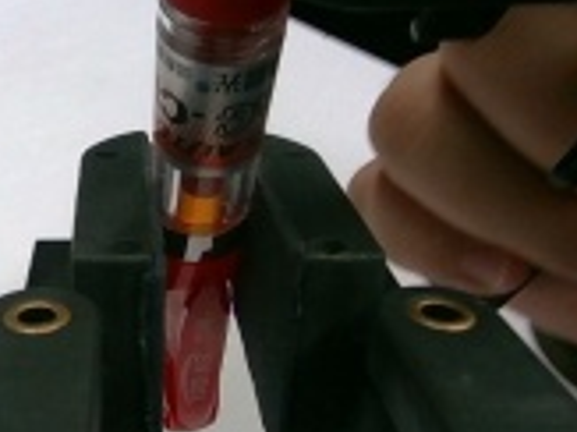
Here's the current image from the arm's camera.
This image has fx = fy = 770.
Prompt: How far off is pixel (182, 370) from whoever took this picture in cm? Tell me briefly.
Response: Depth: 10.7 cm.

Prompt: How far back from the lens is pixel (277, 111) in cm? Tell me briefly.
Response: Looks like 43.0 cm.

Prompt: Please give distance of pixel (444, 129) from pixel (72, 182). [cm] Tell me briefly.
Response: The distance is about 18.8 cm.

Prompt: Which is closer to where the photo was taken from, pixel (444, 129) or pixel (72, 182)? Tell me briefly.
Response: Pixel (444, 129) is the nearer one.

